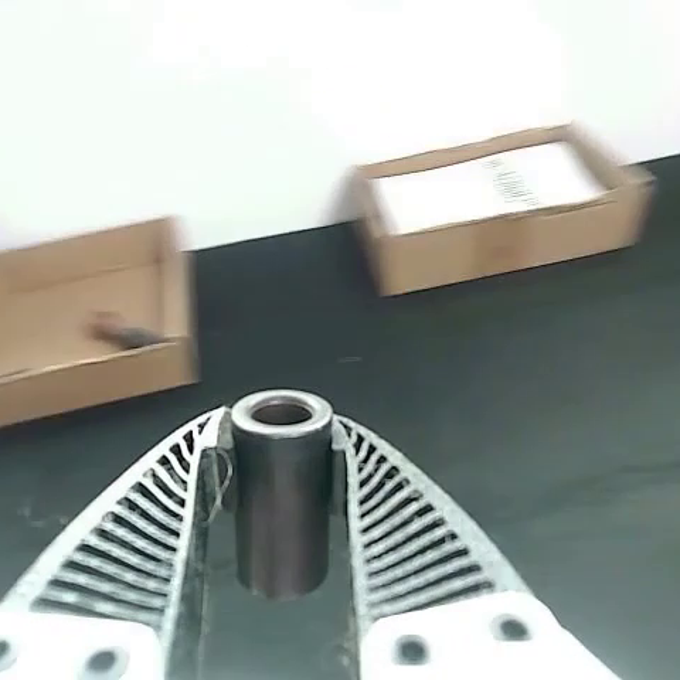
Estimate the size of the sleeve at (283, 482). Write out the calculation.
True size ~ 4.3 cm
Opposite edges: (283, 390), (283, 598)
Size in the image = 598 - 390 = 208 px
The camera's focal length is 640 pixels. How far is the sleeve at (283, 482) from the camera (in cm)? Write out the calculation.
Distance from the camera = focal length * true size / size in the image = 640 * 4.3 / 208 = 13.2 cm
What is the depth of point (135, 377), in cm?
43.4
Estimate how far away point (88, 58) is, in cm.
47.2
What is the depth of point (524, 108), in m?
0.547
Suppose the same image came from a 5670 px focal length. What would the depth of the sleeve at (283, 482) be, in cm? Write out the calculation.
Distance from the camera = focal length * true size / size in the image = 5670 * 4.3 / 208 = 117.2 cm
